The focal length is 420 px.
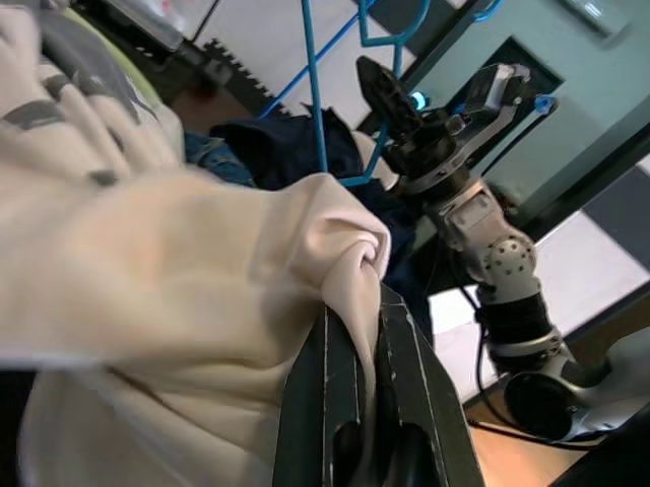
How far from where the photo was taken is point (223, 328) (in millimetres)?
91

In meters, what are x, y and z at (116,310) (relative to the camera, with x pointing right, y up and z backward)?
(-0.044, -0.014, -0.084)

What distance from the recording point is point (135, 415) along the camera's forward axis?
0.279 feet

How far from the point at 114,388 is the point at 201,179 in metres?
0.064

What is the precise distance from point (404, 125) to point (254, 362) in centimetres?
29.3

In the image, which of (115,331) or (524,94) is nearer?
(115,331)

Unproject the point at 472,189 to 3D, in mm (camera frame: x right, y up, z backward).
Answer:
(126, 46, -362)

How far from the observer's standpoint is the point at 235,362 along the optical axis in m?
0.090

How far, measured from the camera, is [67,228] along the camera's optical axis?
0.086m

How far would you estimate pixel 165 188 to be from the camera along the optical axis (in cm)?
10.9

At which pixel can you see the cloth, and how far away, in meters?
(203, 305), 0.094 meters

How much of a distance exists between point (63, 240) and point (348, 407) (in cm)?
6.5

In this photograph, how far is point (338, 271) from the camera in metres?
0.086

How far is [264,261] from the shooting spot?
102 mm

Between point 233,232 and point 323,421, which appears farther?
point 233,232

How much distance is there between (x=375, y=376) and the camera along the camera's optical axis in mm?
75

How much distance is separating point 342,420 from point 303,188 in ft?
0.209

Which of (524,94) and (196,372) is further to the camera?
(524,94)
